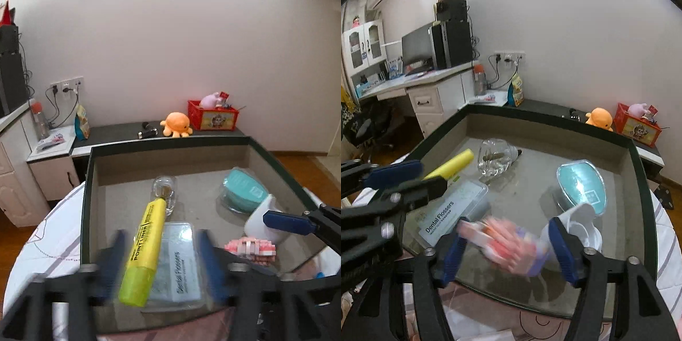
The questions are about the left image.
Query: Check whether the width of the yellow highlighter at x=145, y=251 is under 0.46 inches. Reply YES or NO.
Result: NO
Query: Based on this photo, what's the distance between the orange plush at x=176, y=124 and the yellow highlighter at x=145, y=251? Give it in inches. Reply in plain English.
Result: Around 38.1 inches, point to point.
